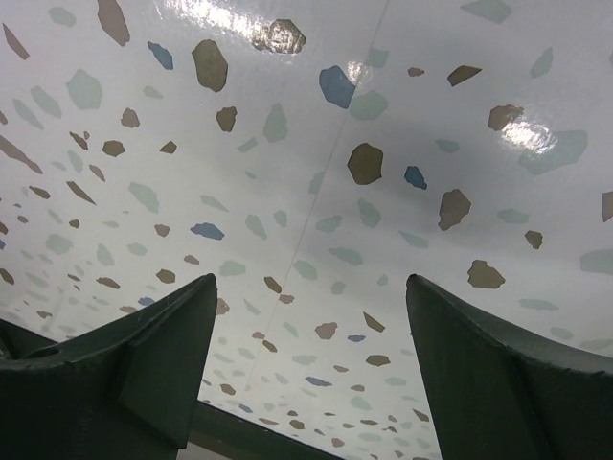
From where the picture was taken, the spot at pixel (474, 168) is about 14.2 centimeters away.
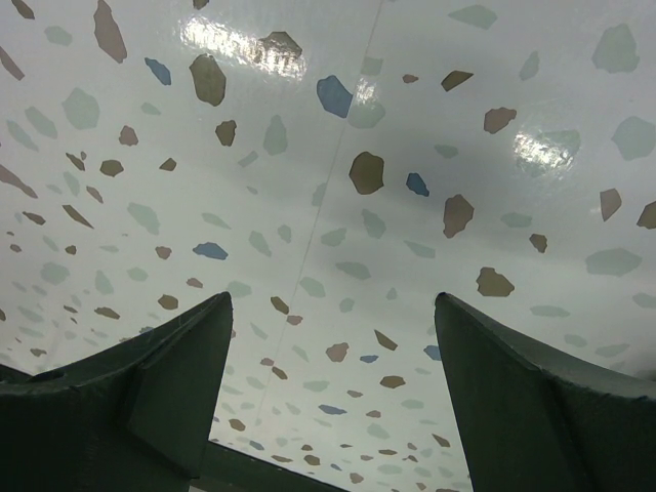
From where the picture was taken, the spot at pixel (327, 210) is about 17.9 centimeters away.
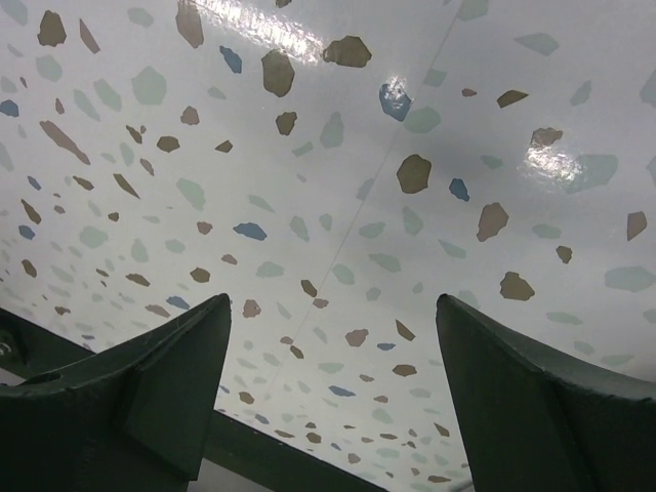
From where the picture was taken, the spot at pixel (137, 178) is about 22.4 centimeters away.
